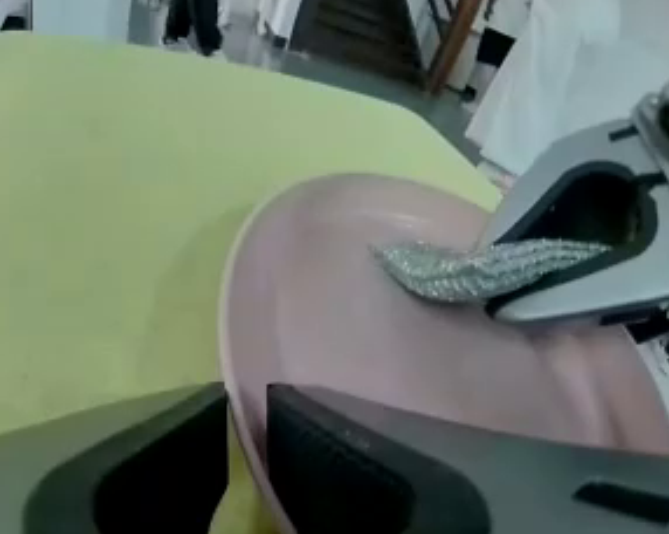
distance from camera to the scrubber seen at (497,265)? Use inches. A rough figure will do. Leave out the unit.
6
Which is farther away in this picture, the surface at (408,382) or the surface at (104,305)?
surface at (408,382)
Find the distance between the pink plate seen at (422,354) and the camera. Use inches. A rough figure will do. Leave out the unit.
7
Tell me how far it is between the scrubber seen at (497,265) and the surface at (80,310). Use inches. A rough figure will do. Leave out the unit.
7
